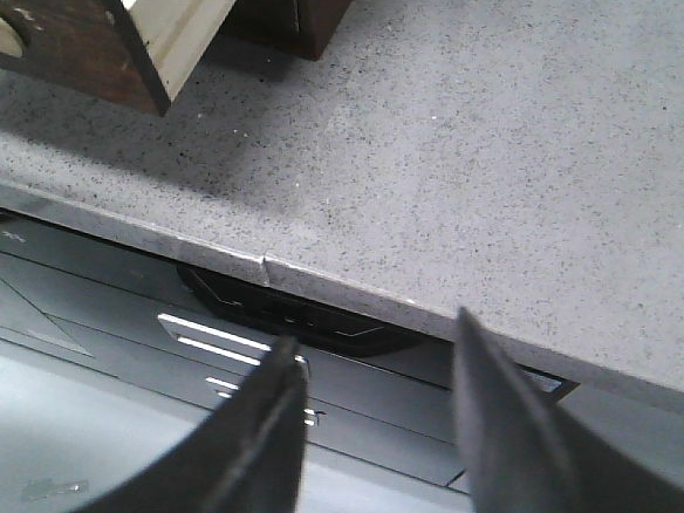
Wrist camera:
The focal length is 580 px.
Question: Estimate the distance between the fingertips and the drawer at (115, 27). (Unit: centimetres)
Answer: That's about 18.5 centimetres.

